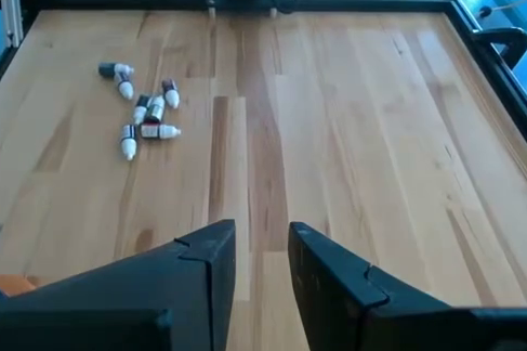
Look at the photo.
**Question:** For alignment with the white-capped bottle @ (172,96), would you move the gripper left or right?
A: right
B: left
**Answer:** B

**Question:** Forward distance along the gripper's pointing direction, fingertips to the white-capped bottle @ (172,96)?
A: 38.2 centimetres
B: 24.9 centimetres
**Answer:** A

